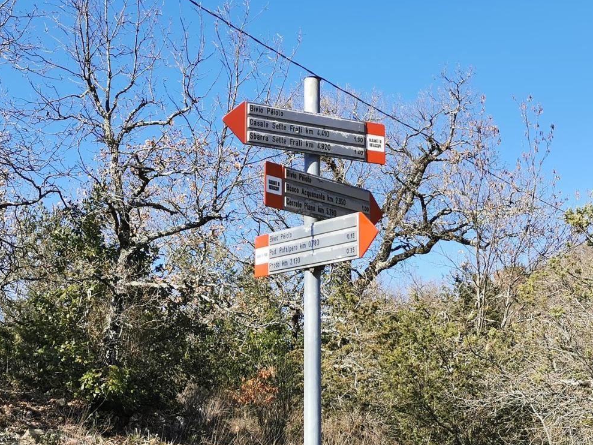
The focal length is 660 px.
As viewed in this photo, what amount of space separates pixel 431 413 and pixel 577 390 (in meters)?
2.27

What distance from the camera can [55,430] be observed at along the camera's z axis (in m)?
8.25

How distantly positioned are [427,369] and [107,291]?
15.9 ft

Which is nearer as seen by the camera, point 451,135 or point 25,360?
point 25,360

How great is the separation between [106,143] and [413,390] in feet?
18.4

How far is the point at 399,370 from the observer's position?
9147 millimetres

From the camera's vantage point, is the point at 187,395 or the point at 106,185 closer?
the point at 106,185

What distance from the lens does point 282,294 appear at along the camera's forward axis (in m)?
12.4

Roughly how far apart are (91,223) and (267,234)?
20.4ft

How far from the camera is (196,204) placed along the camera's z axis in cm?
932

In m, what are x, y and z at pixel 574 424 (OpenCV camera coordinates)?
(3.12, 2.27, 7.39)

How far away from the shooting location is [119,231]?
10018 mm

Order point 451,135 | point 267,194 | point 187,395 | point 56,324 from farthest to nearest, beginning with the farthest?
1. point 451,135
2. point 187,395
3. point 56,324
4. point 267,194

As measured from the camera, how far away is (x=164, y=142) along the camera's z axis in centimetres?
954

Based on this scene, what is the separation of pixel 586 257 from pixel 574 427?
1.94 m

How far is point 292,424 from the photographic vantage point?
11.1 m

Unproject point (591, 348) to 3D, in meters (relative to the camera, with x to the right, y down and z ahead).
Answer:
(3.33, 1.43, 7.43)

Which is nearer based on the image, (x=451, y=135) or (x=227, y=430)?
(x=227, y=430)

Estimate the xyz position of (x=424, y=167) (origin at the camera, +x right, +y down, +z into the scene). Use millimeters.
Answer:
(3274, -1415, 16798)

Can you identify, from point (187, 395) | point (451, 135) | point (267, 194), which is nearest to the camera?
point (267, 194)

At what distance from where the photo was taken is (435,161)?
54.8 ft

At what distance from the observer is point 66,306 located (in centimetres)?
965

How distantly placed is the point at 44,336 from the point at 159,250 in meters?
2.11
